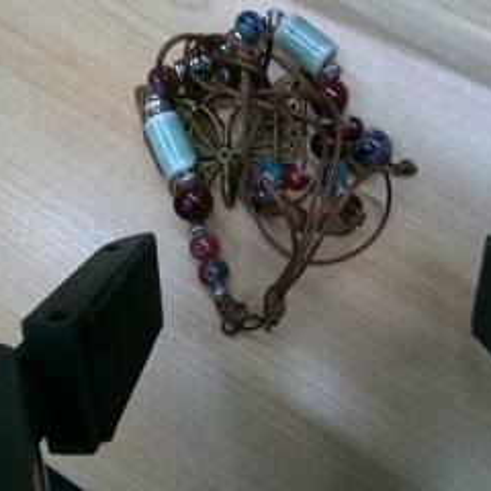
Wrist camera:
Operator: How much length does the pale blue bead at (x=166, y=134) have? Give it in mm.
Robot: 15 millimetres
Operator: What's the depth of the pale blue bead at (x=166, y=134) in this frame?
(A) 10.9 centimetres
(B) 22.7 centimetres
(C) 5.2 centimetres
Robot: A
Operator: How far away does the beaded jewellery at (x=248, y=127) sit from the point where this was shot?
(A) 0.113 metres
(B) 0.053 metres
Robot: A
